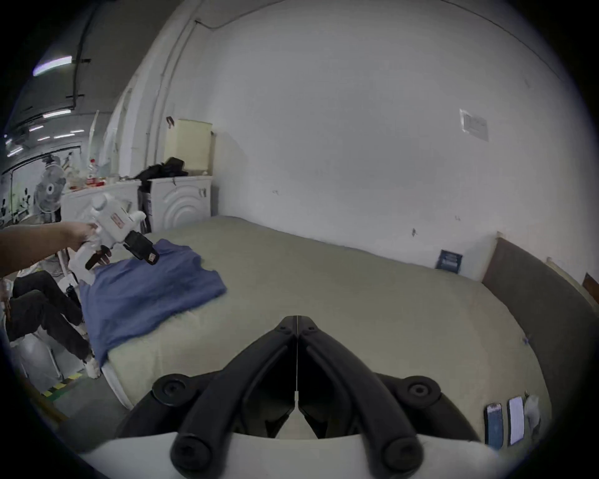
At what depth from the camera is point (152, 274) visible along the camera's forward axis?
1.637 feet

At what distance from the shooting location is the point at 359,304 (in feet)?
1.75

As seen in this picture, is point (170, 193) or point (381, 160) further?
point (170, 193)

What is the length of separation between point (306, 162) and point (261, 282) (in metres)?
0.85

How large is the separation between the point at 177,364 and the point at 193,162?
1.48m

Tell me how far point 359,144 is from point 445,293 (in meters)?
0.94

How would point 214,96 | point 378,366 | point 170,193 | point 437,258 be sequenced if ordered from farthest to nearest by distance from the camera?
point 214,96 > point 170,193 > point 437,258 > point 378,366

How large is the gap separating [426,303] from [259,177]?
51.47 inches

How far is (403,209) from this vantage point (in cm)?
92.9

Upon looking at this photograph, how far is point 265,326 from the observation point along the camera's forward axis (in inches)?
16.05

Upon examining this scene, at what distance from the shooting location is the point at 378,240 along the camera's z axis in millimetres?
1034

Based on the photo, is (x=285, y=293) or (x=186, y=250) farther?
(x=186, y=250)

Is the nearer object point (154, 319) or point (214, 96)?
point (154, 319)

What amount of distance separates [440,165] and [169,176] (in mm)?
1765

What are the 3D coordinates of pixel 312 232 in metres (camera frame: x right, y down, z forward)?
(0.087, -0.053, 1.203)

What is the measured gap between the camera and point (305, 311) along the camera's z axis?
0.48 m

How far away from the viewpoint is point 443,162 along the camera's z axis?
0.75 m

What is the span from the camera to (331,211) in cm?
112.0

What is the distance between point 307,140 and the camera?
1060mm

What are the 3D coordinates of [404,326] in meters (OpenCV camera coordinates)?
(0.314, 0.260, 0.432)

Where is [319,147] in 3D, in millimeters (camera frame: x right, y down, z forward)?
(131, -593, 1041)

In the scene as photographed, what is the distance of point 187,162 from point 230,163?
378mm

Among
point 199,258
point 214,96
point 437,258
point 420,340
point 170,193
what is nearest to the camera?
point 420,340
